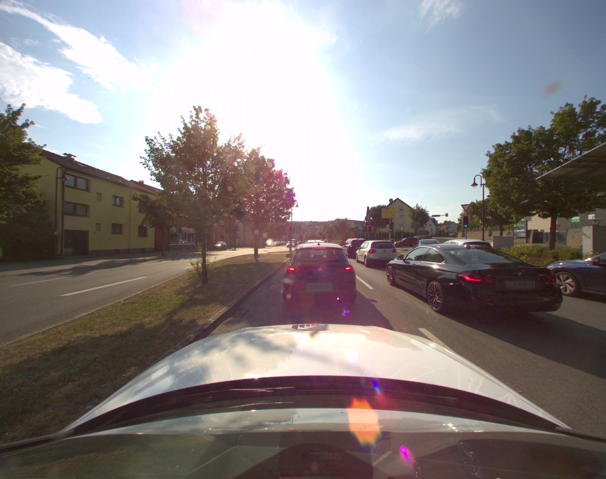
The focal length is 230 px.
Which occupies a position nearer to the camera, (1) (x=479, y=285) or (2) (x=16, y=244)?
(1) (x=479, y=285)

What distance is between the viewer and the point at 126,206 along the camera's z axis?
2384 cm

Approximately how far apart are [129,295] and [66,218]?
18.3m

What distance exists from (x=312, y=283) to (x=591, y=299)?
21.9 feet

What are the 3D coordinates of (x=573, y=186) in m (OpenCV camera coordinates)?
(13.69, -2.63, 11.64)

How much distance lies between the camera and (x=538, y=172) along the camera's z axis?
1456 centimetres

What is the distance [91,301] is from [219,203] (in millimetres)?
4053

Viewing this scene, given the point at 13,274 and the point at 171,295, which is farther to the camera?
the point at 13,274

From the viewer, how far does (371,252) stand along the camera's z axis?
12.2 metres

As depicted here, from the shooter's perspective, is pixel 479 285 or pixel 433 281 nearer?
pixel 479 285

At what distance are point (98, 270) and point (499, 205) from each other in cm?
2366

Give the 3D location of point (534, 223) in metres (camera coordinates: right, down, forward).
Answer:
(41.98, -2.61, 41.82)

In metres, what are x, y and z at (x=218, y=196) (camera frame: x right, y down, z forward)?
(-2.83, -1.30, 7.22)

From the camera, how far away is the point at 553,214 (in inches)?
504

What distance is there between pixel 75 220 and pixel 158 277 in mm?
15998

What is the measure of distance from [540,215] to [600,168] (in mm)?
4765

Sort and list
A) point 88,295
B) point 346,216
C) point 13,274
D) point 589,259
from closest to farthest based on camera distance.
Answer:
point 589,259 → point 88,295 → point 13,274 → point 346,216

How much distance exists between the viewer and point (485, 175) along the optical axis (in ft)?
49.8

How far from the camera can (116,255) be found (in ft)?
71.1

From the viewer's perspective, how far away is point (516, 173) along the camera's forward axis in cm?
1314

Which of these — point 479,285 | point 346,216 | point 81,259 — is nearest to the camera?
point 479,285

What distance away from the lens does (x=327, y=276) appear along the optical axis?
498cm

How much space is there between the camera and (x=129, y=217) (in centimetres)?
2418
